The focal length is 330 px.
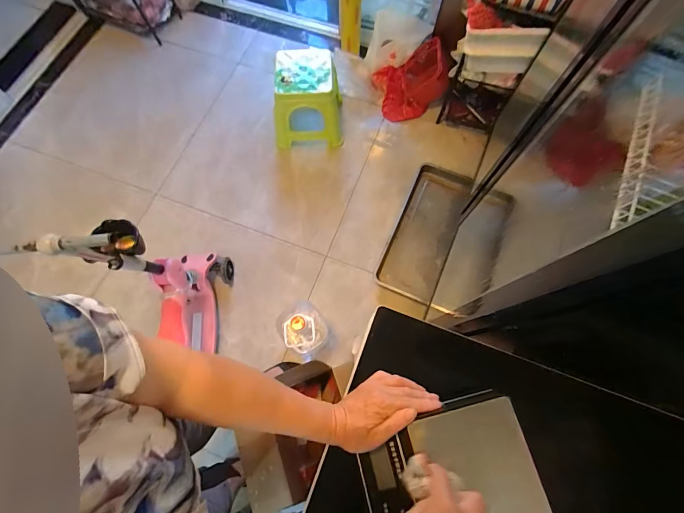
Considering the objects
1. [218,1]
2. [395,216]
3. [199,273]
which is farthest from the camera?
[218,1]

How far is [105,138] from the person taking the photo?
1.687 meters

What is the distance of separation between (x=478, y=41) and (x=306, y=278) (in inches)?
40.82

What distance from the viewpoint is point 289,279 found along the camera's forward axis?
1320 mm

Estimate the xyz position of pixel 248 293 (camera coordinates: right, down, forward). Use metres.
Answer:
(-0.371, 0.146, 1.301)

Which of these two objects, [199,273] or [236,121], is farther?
[236,121]

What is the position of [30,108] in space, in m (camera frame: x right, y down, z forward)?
(-1.549, -0.735, 1.638)

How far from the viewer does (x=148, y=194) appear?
4.742ft

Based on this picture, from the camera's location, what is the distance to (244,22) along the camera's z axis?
68.13 inches

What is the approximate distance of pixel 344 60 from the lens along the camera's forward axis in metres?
1.433

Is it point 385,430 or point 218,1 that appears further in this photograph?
point 218,1

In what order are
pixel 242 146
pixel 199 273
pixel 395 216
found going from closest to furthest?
pixel 199 273 → pixel 395 216 → pixel 242 146

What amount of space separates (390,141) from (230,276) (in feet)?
3.173

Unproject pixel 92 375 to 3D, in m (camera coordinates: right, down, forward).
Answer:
(-0.187, 0.089, 0.247)

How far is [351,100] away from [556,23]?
2.716 ft

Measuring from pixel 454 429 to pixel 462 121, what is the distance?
1.361m

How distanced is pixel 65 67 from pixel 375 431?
2.383 meters

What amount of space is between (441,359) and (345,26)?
1417 mm

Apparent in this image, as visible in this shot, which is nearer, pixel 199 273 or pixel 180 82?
pixel 199 273

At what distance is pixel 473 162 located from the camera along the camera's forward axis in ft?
4.710

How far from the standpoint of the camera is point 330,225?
1.384 metres

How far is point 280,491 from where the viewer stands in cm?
85.5

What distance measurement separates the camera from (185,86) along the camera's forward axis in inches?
70.44
